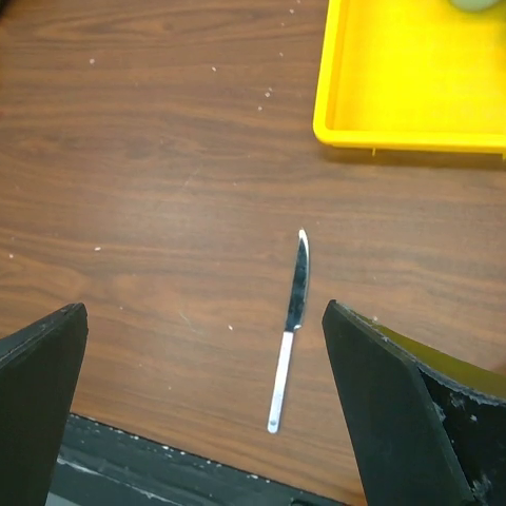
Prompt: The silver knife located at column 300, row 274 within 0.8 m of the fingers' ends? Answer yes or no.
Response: yes

